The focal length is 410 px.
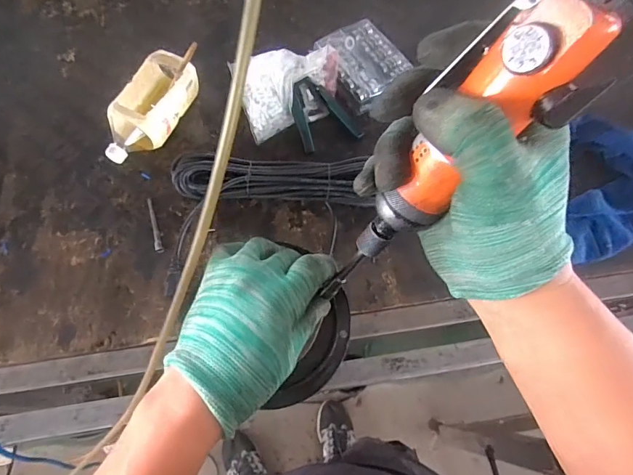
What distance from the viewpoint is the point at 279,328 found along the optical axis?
0.896 ft

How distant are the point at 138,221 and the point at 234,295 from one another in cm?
45.3

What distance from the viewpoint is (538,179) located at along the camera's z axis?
0.198 m

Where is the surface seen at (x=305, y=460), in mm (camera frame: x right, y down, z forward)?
(-38, 694, 1286)

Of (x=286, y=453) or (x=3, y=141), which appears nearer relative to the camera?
(x=3, y=141)

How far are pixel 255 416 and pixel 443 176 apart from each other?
1.255 m

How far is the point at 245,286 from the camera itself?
281 millimetres

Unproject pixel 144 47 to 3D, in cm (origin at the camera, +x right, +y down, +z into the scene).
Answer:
(-34.6, -38.0, 80.2)

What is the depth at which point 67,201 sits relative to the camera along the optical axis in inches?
25.94

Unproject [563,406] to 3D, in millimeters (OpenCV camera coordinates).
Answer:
(142, 97, 251)

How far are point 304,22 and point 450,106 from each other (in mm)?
822

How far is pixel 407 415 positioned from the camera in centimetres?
134.5

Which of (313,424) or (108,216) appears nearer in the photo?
(108,216)

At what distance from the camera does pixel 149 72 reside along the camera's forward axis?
72.7cm

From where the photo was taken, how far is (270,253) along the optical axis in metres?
0.320

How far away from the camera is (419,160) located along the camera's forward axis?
22.9cm

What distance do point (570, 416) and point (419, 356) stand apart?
0.386m

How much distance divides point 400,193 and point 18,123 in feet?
2.545

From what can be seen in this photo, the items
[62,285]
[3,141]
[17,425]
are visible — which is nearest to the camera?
[17,425]

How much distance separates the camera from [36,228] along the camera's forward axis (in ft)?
2.088

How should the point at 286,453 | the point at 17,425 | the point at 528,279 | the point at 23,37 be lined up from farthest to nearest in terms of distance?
the point at 286,453 → the point at 23,37 → the point at 17,425 → the point at 528,279

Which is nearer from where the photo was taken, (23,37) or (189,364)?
(189,364)

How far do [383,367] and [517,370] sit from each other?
373 millimetres
